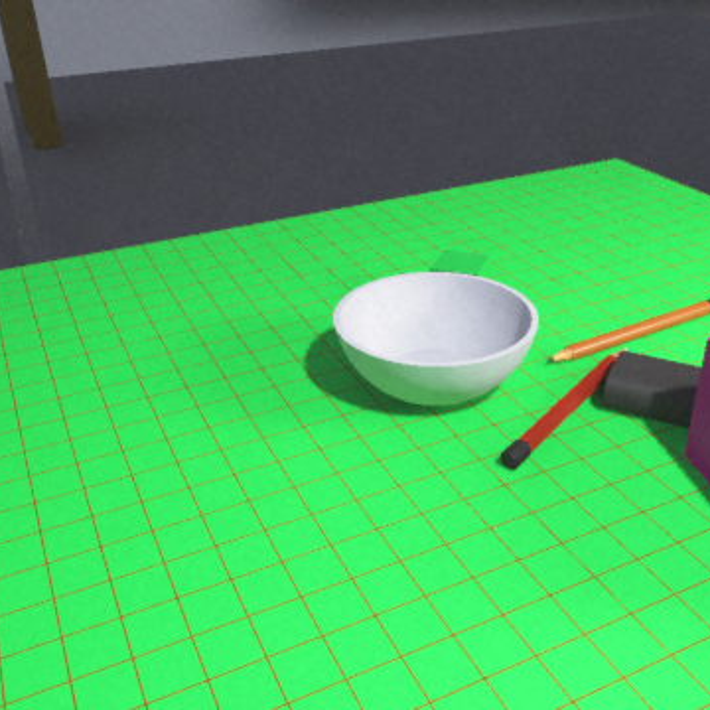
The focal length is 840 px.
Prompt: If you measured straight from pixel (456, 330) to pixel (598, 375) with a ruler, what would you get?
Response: 3.1 in

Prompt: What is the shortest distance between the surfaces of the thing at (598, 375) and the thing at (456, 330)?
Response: 0.9 in

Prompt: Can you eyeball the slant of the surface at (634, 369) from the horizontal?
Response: 1 degree

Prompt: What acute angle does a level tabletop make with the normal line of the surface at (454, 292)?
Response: 18 degrees

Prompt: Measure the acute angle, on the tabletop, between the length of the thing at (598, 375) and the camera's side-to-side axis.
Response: 51 degrees

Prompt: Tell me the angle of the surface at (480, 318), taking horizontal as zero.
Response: 59 degrees

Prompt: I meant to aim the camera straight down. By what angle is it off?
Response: 60 degrees

